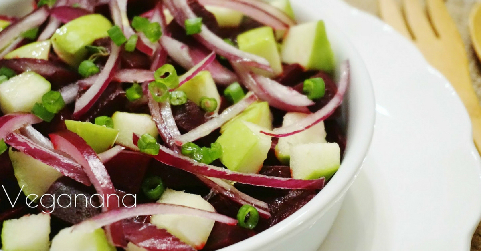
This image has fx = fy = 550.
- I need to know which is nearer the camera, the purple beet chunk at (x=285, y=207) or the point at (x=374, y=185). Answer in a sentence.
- From the camera's viewpoint, the closer of the purple beet chunk at (x=285, y=207) and the point at (x=374, y=185) is the purple beet chunk at (x=285, y=207).
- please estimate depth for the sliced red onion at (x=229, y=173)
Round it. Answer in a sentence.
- Looking through the camera, the sliced red onion at (x=229, y=173) is about 17 cm away.
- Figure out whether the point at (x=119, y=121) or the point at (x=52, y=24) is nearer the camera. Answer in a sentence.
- Looking at the point at (x=52, y=24) and the point at (x=119, y=121), what sits nearer the lens is the point at (x=119, y=121).
